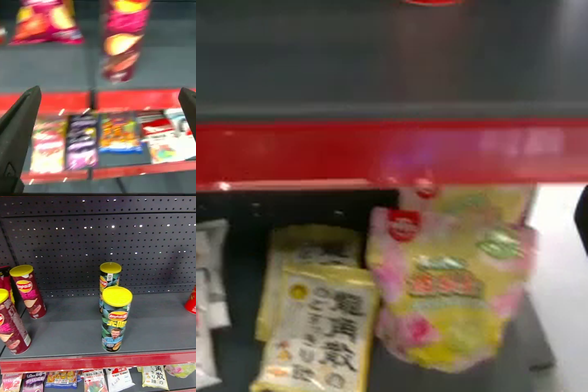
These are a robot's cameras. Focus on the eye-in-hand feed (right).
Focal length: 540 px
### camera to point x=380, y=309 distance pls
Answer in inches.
About 28.3 in

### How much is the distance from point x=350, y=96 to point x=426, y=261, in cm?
About 30.6 cm

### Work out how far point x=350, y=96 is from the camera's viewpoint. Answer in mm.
About 328 mm

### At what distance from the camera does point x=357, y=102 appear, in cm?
About 32.4 cm

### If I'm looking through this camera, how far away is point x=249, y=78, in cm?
About 34.2 cm

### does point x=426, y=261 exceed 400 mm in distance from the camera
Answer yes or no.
Yes

